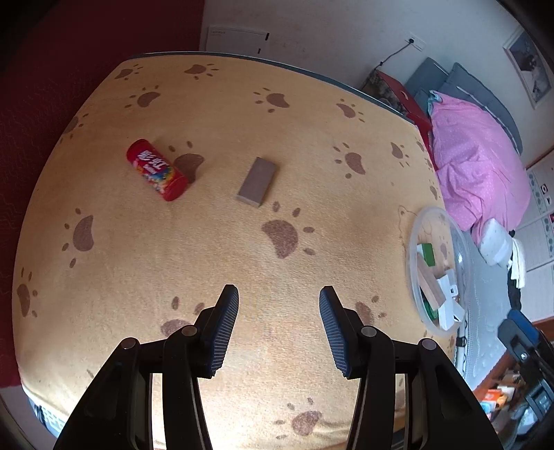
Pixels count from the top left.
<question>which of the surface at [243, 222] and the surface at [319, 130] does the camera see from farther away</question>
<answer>The surface at [319, 130] is deeper.</answer>
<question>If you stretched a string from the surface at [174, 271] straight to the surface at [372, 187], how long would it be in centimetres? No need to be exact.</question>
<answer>It comes to 30 cm.</answer>
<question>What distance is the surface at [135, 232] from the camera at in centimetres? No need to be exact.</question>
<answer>It's 20 cm away.</answer>
